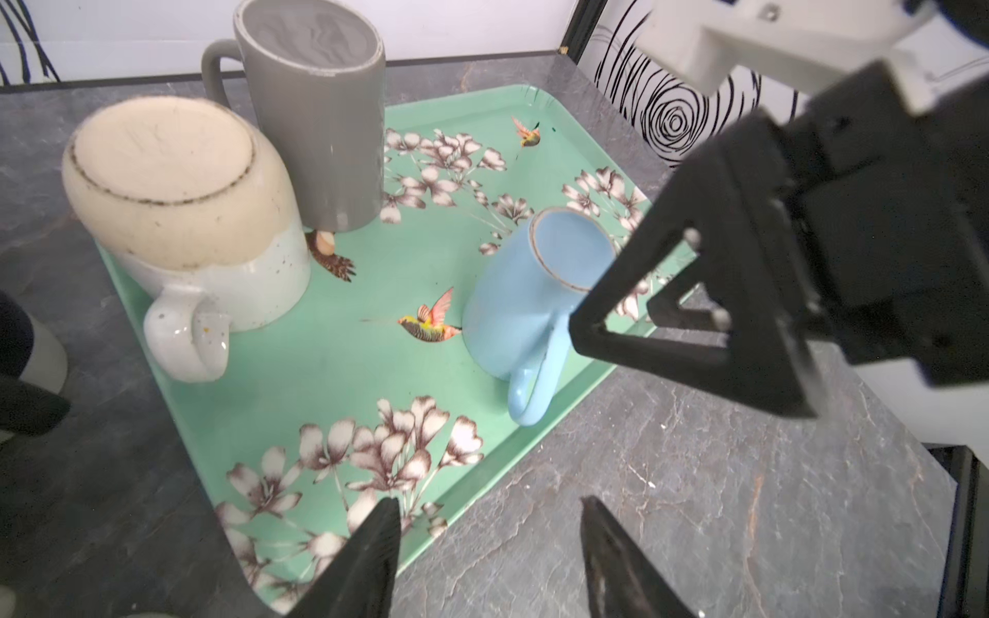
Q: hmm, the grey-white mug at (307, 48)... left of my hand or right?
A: left
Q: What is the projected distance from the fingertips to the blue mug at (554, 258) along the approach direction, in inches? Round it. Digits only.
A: 5
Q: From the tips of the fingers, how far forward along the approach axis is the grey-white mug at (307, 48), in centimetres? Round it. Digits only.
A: 17
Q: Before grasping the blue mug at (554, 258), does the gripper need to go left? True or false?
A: false
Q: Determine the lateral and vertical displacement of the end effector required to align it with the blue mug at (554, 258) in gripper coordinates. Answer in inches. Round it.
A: right: 1 / up: 1
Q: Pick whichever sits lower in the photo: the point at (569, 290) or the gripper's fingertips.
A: the gripper's fingertips
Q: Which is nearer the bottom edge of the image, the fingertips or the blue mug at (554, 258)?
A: the fingertips
